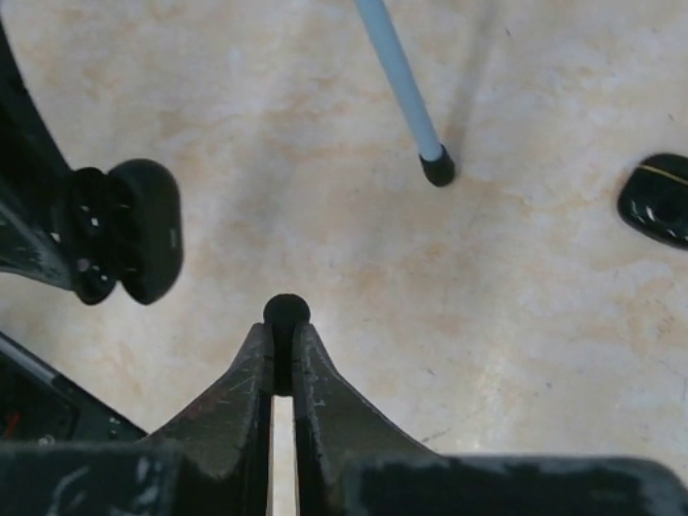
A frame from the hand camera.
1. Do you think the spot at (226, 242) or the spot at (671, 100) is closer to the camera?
The spot at (671, 100).
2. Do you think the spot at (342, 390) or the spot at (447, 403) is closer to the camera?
The spot at (342, 390).
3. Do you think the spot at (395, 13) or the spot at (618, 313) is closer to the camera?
The spot at (618, 313).
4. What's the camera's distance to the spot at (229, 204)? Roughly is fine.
0.45 m.
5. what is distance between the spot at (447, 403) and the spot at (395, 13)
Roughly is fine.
0.27 m.
